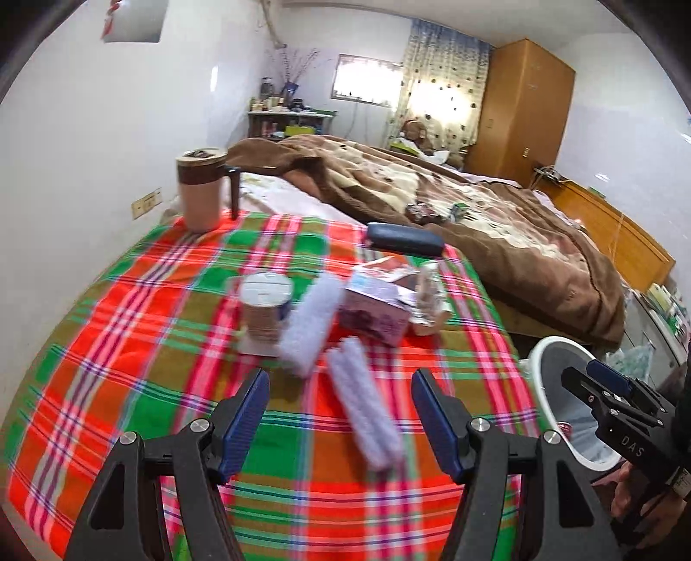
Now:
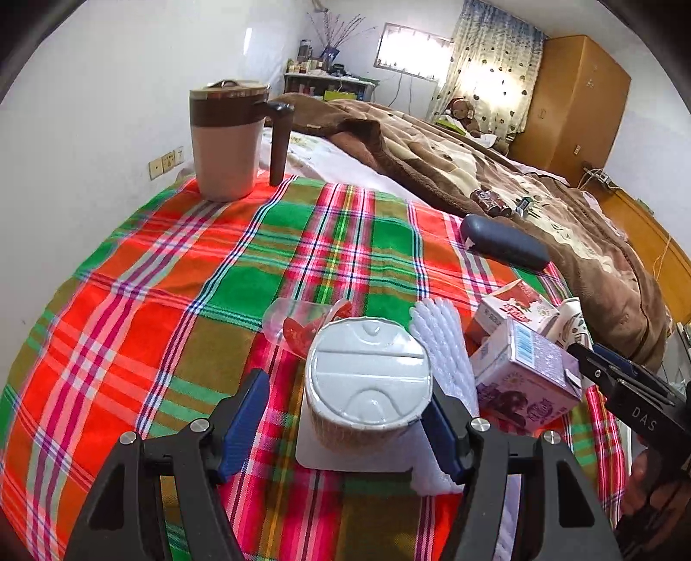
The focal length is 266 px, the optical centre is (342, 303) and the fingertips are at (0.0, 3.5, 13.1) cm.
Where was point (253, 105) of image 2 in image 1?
[217, 168]
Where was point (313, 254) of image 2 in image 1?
[256, 259]
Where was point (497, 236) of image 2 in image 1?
[398, 235]
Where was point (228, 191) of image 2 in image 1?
[205, 225]
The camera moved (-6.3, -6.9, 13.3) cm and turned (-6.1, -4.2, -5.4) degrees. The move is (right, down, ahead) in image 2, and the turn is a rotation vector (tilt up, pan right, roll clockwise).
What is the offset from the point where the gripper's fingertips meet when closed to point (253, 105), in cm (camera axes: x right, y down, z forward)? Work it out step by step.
Match in image 1: (217, 168)
Lens distortion: too large to triangulate
Depth ≈ 19.0 cm
Right of the camera ≈ -8.5 cm
Down from the camera ≈ -18.7 cm
Offset = (right, down, depth) - fingertips = (-8.5, -18.7, 19.0) - (0.0, 3.5, 13.1) = (-8.5, -22.2, 5.9) cm
Would closing now pinch that exact spot? no
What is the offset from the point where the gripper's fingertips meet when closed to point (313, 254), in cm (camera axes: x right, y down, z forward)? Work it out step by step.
Match in image 1: (256, 259)
Lens distortion: too large to triangulate
Depth ≈ 22.1 cm
Right of the camera = (x - centre x) · depth / focal length = (313 - 342) · 22.1 / 266 = -2.4 cm
Down from the camera = (y - centre y) · depth / focal length = (254 - 303) · 22.1 / 266 = -4.1 cm
Offset = (right, down, depth) - fingertips = (-2.4, -4.1, 22.1) - (0.0, 3.5, 13.1) = (-2.4, -7.6, 9.0) cm
Would closing now pinch that exact spot? no
